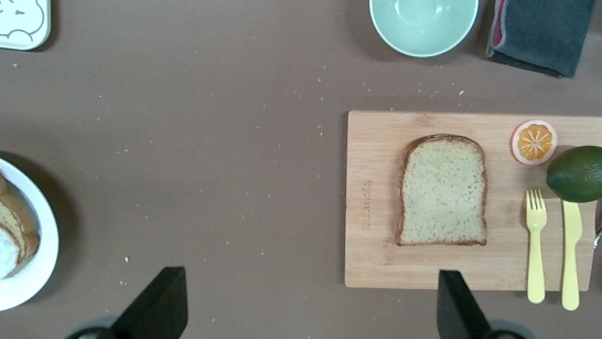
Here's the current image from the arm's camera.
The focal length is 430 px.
**Question:** So is the orange slice left of the fingers, or right of them?
**Answer:** right

**Question:** How far forward, along the gripper's axis, is the wooden cutting board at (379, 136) from the tips of the jaws? Give it in meters. Leave out the unit.
**Answer:** 0.374

**Question:** In the gripper frame, what is the left/right and up/down move toward the wooden cutting board? Give it in meters. Leave out the unit. Use signs: + is right and up.
**Answer:** (0.058, 0.001)

**Question:** Along the approach direction, how far is the orange slice past the fingertips? Give it in meters. Leave out the unit.
**Answer:** 0.365

